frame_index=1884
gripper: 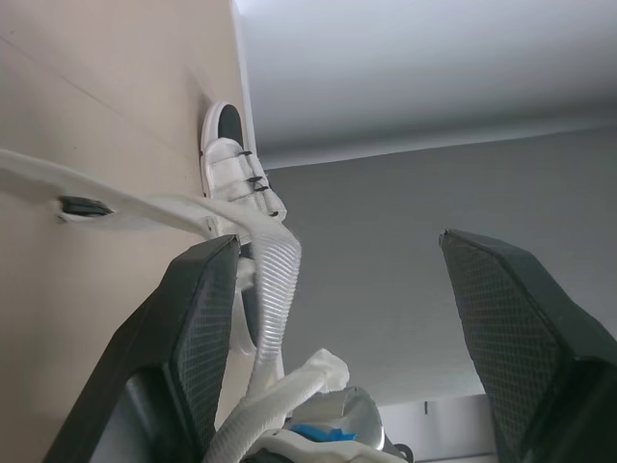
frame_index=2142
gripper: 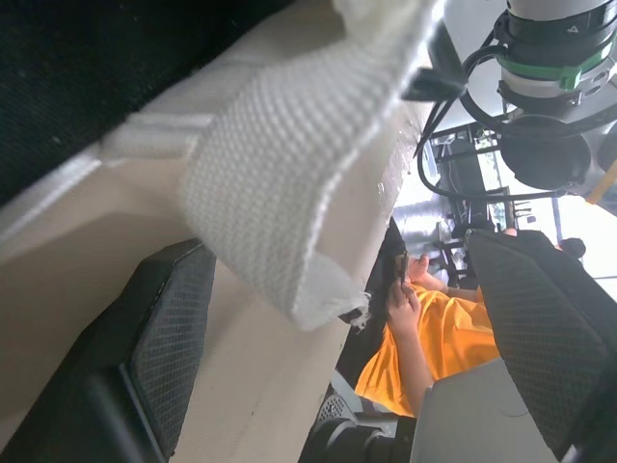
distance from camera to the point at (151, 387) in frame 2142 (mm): 60
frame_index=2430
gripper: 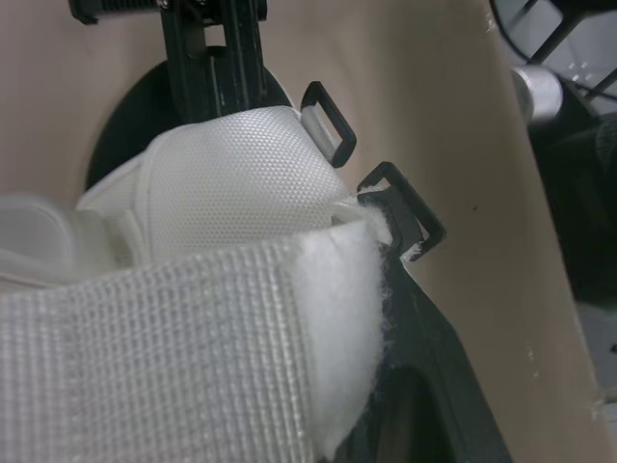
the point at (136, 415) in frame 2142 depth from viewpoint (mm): 57
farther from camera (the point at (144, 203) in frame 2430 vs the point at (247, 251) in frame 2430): point at (144, 203) in frame 2430
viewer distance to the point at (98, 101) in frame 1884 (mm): 192
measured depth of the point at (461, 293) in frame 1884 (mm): 97
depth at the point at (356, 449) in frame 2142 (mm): 277
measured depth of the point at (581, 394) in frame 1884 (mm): 59
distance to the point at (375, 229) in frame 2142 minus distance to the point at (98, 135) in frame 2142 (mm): 136
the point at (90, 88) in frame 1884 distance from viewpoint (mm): 186
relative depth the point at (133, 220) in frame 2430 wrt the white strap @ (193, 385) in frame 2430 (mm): 49
